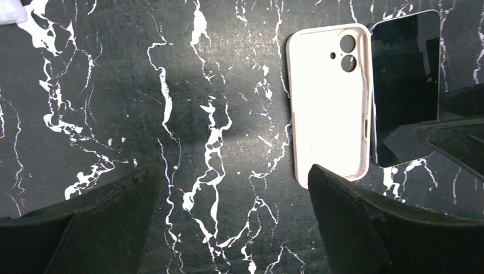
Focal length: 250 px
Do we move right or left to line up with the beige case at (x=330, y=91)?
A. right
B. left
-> A. right
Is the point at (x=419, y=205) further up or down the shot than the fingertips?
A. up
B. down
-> B. down
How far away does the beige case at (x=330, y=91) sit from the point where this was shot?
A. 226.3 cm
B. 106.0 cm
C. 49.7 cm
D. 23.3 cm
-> D. 23.3 cm
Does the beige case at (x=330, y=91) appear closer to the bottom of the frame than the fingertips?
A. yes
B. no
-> B. no
